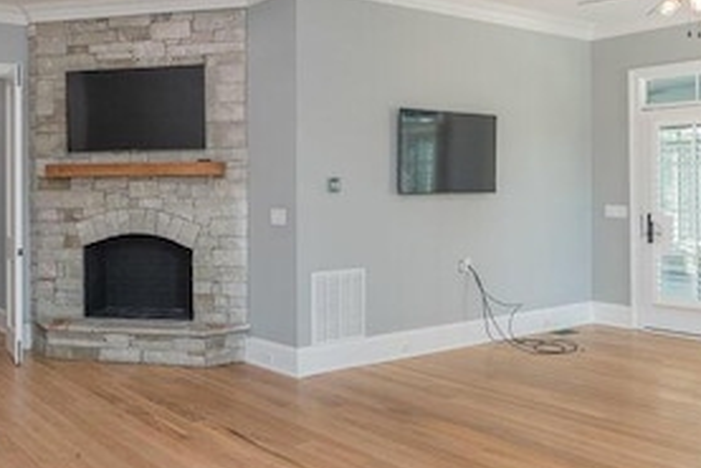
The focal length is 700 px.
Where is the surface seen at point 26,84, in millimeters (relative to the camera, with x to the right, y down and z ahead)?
(-2652, -1228, 5229)

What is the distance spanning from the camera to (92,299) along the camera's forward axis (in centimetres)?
545

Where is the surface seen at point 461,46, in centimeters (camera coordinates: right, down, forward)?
(87, -161, 625)

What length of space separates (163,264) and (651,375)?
3647mm

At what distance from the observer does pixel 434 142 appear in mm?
5952

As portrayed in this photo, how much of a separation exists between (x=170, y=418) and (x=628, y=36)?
5.67 metres

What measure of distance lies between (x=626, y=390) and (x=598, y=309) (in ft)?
7.85

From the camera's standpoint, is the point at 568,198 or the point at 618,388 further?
the point at 568,198

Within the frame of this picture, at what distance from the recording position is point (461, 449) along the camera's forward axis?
13.2 feet

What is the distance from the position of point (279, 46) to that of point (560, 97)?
322cm

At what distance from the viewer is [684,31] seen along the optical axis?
708 cm

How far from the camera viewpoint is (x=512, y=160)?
680 cm

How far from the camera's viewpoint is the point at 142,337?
203 inches

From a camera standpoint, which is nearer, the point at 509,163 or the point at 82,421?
the point at 82,421

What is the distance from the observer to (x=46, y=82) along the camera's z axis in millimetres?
5187

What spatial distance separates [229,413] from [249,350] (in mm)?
1188

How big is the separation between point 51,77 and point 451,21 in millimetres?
3365

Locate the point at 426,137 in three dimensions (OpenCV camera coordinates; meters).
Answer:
(0.54, -0.79, 5.89)

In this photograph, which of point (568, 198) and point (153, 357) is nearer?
point (153, 357)

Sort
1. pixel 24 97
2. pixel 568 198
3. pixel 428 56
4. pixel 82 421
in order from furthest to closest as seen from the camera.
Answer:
1. pixel 568 198
2. pixel 428 56
3. pixel 24 97
4. pixel 82 421

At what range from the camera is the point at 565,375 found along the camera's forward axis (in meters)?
5.68

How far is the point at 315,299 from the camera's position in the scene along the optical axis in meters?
5.25

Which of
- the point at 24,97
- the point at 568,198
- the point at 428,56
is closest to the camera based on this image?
the point at 24,97
